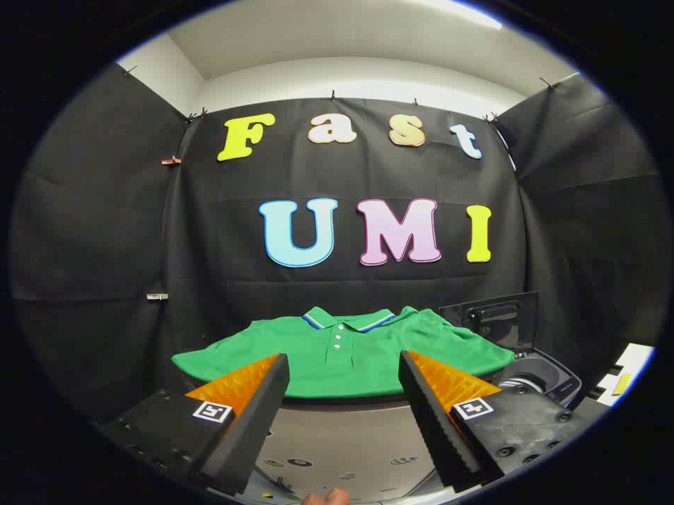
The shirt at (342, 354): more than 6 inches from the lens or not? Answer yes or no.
yes

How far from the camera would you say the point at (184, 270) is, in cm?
88.1 centimeters

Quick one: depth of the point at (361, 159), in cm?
95.7 centimeters

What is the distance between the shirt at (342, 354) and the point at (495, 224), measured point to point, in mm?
1070 millimeters

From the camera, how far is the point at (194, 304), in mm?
889 millimeters

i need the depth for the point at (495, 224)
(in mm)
942 millimeters

